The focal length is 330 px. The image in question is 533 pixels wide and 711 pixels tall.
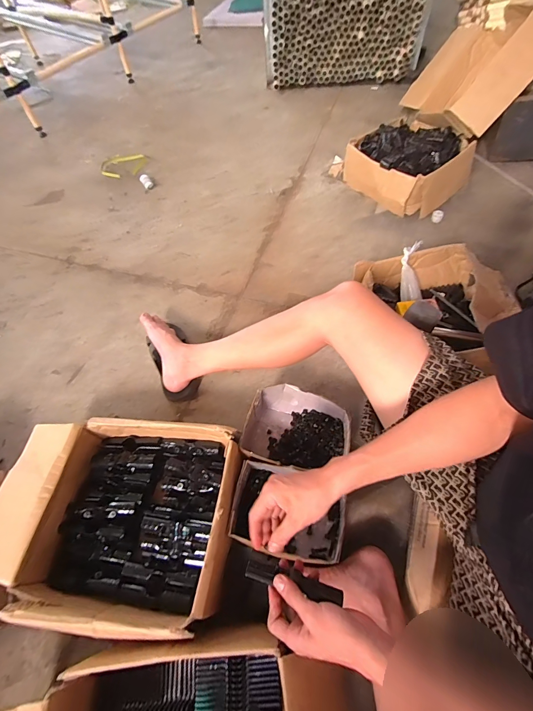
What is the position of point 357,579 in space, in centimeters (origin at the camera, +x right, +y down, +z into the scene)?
(14.3, 35.0, 51.4)

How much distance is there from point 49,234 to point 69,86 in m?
1.323

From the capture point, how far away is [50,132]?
157.3 cm

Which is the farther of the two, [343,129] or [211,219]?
[343,129]

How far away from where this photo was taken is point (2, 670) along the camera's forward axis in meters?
0.571

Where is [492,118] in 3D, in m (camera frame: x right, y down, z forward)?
(0.745, -0.780, 1.082)

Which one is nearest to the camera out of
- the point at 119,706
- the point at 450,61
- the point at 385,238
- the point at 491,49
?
the point at 119,706

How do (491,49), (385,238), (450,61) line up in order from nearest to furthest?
(385,238) < (491,49) < (450,61)

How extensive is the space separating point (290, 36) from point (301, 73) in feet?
0.467

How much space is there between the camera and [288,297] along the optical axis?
0.953 m

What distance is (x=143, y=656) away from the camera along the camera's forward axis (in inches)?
18.42

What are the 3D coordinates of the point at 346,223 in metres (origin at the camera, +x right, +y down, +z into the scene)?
(0.266, -0.442, 1.097)

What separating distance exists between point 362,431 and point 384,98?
1714 millimetres

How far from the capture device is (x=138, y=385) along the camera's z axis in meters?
0.840

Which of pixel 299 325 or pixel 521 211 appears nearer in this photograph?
pixel 299 325

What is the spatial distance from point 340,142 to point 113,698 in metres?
1.712

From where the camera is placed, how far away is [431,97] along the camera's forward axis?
1.326 m

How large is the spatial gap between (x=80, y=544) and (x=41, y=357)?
53.4cm

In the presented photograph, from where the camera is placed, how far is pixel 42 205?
1.284m

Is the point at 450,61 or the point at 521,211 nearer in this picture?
the point at 521,211

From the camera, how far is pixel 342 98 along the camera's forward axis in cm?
155.4

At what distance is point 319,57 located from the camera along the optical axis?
1.515 m

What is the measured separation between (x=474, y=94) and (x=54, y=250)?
1.484 m
